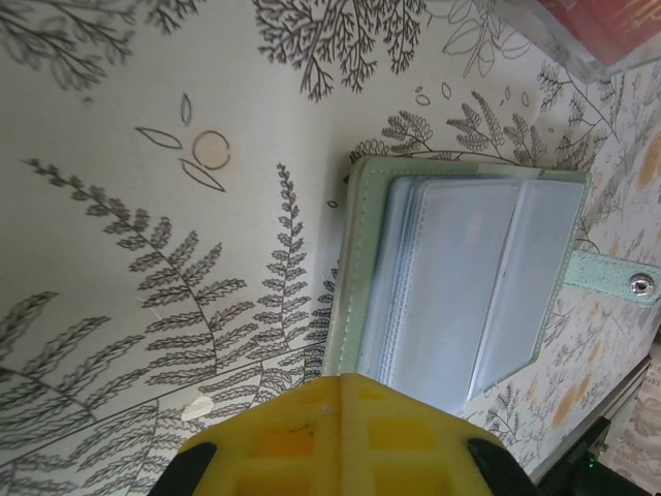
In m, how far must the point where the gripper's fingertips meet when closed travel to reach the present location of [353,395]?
0.015

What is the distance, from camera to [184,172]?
74mm

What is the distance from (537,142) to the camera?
160mm

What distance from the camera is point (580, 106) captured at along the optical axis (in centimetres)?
17.7

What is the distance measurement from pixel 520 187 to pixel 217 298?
109 mm

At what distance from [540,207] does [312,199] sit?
0.106m

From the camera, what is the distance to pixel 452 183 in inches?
4.35

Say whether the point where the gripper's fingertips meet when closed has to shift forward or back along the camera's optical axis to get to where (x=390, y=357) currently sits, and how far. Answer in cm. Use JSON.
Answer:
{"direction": "forward", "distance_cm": 2.4}

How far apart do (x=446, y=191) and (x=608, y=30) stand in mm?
90

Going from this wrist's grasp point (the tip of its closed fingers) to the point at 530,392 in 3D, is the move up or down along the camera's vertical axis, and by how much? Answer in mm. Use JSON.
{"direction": "down", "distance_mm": 58}

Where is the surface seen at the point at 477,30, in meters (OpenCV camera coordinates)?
(0.042, -0.063, 0.115)

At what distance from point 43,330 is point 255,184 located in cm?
4.6

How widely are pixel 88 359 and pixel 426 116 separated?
3.90 inches

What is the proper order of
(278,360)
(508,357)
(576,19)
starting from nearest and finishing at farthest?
1. (278,360)
2. (576,19)
3. (508,357)

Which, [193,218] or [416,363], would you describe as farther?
[416,363]

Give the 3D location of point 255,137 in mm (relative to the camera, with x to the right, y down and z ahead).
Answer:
(-16, -22, 81)

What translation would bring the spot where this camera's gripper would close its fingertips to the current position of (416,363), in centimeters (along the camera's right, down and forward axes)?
(2.4, 0.2, 3.3)

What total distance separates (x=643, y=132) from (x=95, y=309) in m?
0.304

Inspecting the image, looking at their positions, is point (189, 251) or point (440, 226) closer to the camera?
point (189, 251)

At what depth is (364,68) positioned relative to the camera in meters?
0.093

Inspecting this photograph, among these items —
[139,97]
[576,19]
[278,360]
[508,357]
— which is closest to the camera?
[139,97]

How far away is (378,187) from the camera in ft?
0.321

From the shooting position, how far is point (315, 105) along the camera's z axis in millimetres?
88

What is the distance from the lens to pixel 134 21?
6.2cm

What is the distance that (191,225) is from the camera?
7.8 centimetres

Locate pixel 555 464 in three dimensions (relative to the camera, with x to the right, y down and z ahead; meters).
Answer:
(0.206, 0.201, 0.371)

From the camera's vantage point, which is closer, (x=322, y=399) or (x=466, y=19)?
(x=322, y=399)
